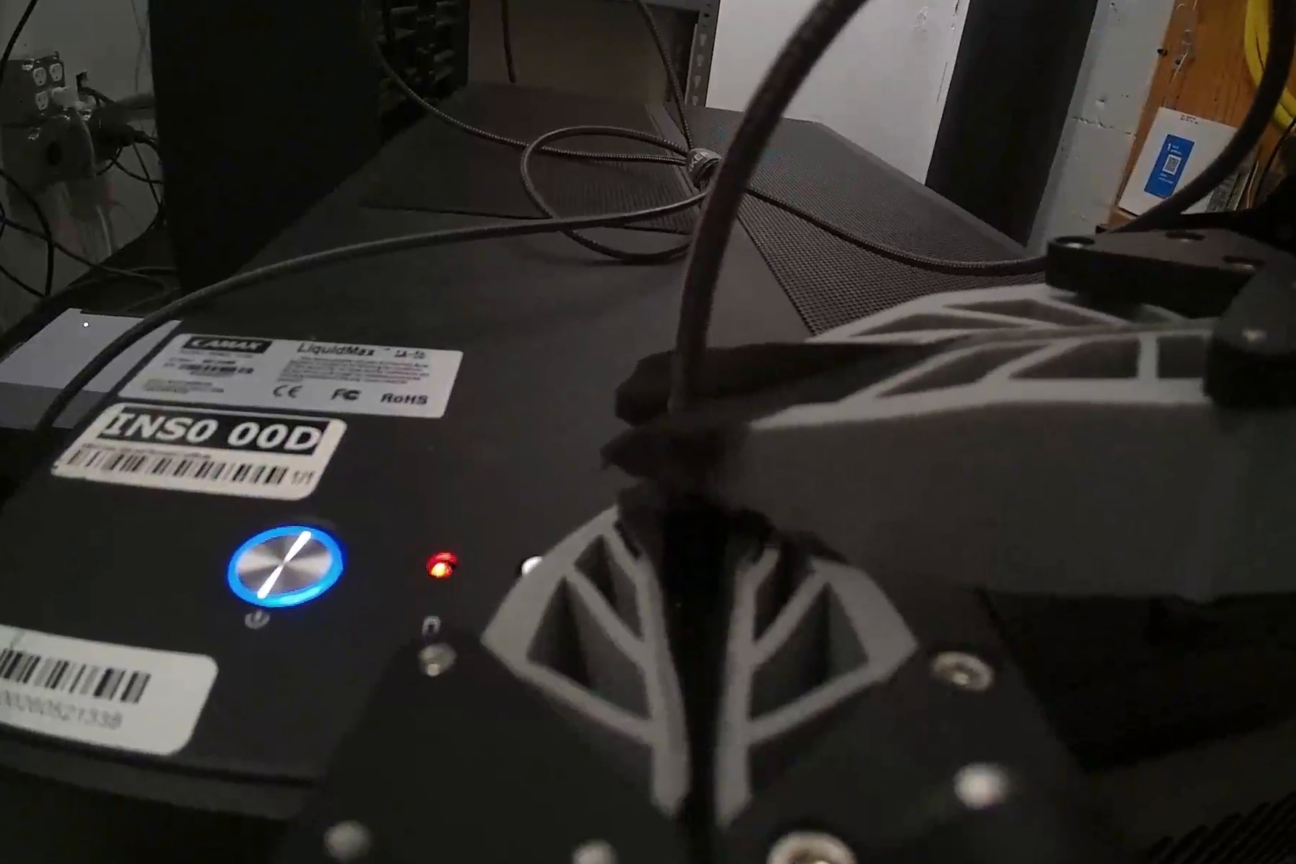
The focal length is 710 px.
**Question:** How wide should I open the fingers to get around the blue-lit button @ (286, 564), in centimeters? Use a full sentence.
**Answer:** From the image, the width of the blue-lit button @ (286, 564) is estimated at 1.8 cm.

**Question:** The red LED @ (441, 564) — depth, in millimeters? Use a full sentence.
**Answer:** The camera is separated from the red LED @ (441, 564) by 112 mm.

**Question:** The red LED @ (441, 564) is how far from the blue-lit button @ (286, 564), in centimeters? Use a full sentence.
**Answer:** The blue-lit button @ (286, 564) and the red LED @ (441, 564) are 2.4 cm apart.

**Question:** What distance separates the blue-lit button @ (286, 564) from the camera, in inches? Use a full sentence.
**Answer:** The estimated depth of the blue-lit button @ (286, 564) from the camera is 4.1 in.

